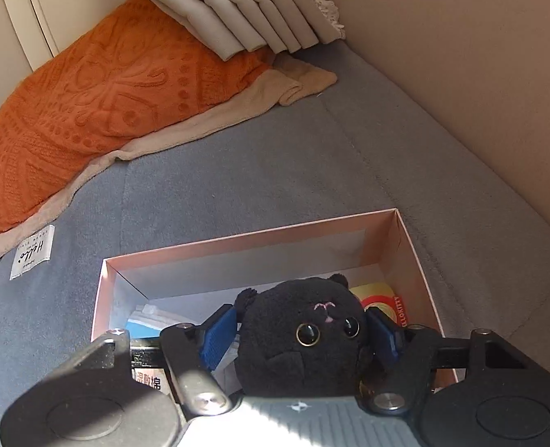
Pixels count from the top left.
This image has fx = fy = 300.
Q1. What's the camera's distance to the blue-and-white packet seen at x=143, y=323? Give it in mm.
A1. 172 millimeters

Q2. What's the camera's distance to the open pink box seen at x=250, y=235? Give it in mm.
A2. 177 millimeters

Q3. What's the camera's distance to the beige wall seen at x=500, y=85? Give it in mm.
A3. 197 millimeters

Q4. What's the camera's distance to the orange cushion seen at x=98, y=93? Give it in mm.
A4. 364 millimeters

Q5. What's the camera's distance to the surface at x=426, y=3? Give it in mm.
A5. 228 millimeters

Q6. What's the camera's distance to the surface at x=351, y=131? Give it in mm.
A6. 313 millimeters

